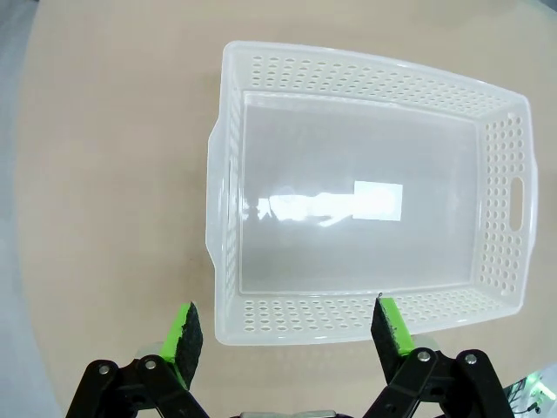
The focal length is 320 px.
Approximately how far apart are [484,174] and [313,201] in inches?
7.82

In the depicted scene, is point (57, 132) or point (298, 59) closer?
point (298, 59)

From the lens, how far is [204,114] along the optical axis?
26.9 centimetres

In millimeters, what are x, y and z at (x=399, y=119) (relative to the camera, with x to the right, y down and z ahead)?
(119, -92, 285)

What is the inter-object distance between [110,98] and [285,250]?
0.724 ft

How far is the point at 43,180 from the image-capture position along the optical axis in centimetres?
25.6

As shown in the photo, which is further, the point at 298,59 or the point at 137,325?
the point at 137,325

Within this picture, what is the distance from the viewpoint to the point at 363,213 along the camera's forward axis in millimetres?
288

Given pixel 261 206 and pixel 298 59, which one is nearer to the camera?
pixel 298 59

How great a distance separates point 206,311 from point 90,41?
300 millimetres

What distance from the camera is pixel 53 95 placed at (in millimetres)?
251

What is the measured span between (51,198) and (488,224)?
0.46 metres

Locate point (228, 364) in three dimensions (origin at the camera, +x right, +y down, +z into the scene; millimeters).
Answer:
(-49, 149, 285)

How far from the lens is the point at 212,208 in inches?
7.97

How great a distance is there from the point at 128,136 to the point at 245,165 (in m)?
0.11

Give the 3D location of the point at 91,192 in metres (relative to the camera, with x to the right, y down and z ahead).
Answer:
(-0.177, -0.019, 0.263)

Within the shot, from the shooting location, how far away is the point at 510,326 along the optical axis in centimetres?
32.0

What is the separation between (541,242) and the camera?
317 millimetres

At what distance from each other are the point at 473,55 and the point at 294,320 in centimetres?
35.2

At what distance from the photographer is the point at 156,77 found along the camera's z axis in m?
0.26

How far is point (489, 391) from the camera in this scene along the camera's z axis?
69 mm
